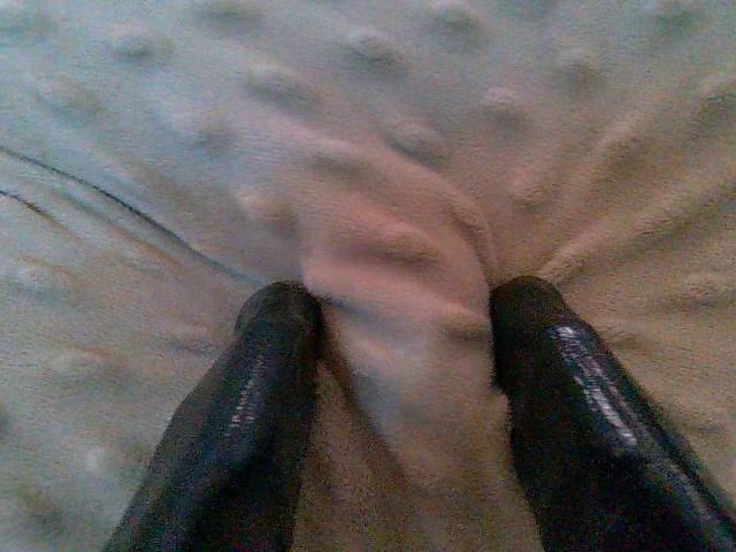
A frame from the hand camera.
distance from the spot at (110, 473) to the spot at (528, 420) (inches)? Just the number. 3
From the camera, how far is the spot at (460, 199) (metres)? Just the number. 0.10
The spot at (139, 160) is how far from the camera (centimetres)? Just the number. 9
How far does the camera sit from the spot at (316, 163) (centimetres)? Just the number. 9
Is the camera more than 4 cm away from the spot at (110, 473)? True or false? True
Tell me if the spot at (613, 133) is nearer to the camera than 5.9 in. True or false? True
